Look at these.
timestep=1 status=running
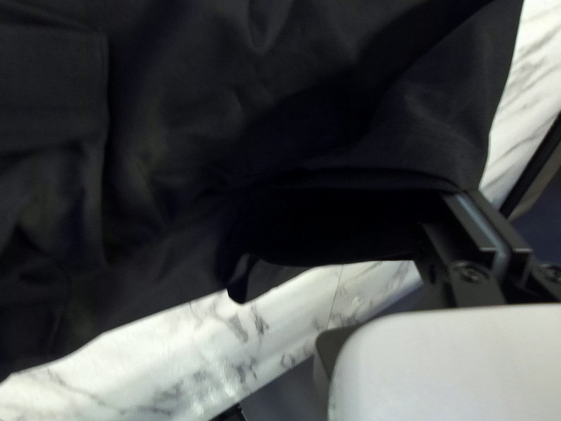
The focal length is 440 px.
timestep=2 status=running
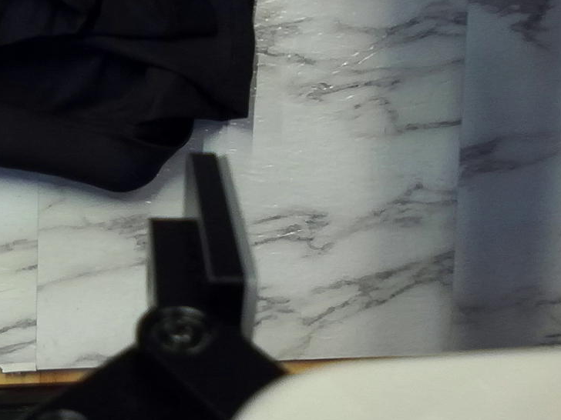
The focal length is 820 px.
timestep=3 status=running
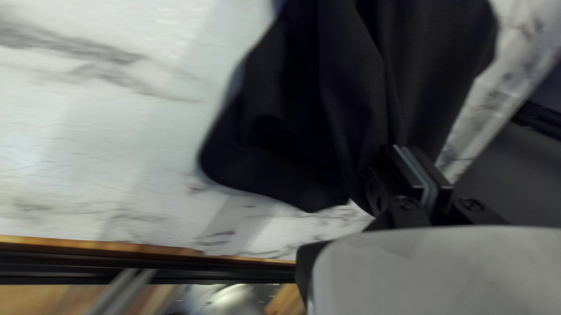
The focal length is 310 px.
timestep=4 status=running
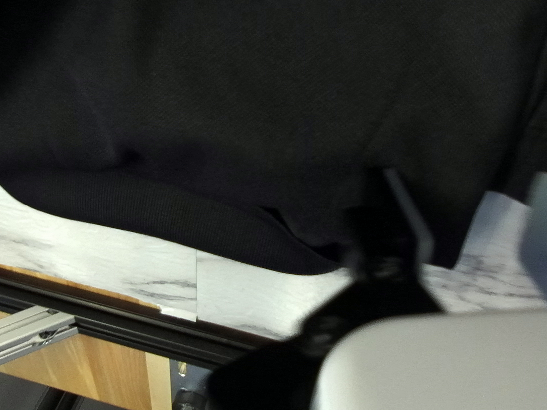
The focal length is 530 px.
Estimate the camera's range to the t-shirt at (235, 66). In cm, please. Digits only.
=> 15.3
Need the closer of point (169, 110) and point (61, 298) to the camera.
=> point (169, 110)
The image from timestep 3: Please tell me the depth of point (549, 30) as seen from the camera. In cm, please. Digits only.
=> 48.9
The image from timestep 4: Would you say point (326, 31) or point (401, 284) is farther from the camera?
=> point (326, 31)
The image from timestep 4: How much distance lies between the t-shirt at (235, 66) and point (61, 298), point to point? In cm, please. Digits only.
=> 24.2
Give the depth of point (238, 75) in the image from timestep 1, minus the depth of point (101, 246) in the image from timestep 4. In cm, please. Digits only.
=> -10.4
